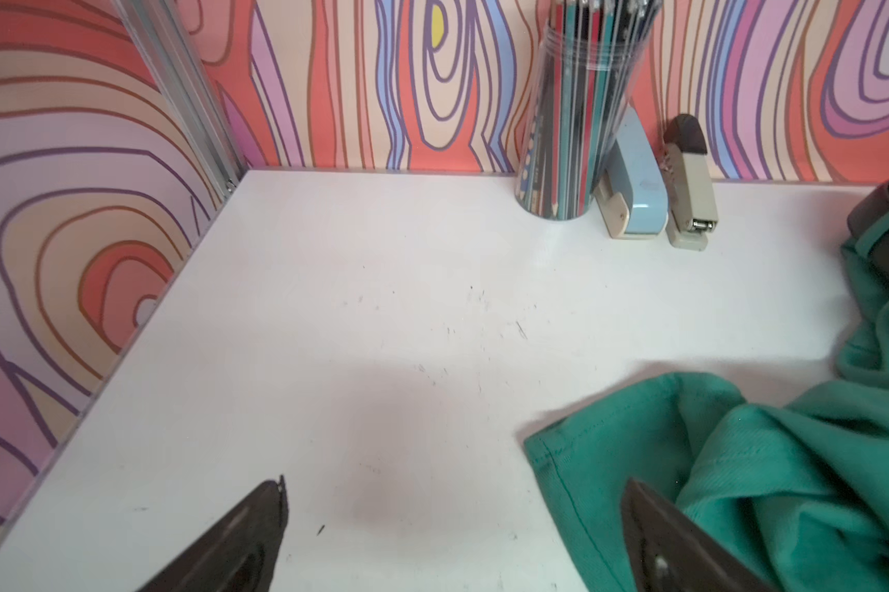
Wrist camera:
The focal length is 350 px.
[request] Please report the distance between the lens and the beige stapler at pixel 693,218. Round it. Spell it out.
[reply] thirty-two centimetres
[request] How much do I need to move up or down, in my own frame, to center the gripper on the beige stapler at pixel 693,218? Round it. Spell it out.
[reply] one centimetre up
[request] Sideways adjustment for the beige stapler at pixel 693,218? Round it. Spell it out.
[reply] twenty-three centimetres to the right
